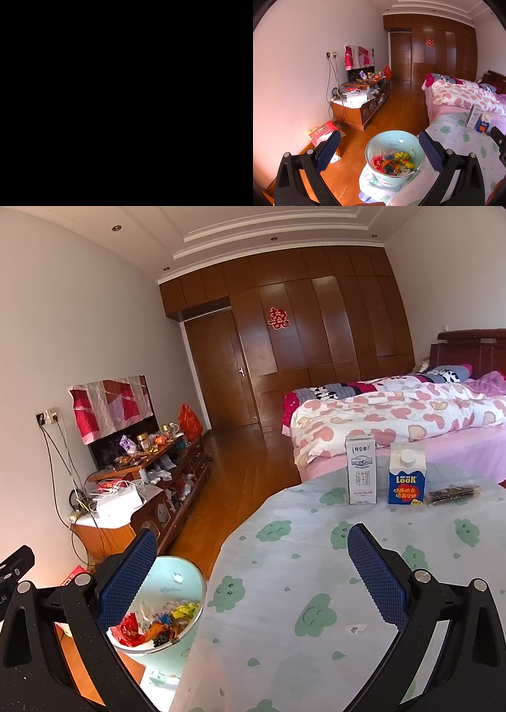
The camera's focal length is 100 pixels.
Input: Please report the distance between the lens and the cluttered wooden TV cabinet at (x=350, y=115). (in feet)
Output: 4.0
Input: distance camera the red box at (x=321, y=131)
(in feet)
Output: 3.0
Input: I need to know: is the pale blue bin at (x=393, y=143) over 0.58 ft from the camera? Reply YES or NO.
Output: YES.
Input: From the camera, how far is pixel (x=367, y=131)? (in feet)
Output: 4.2
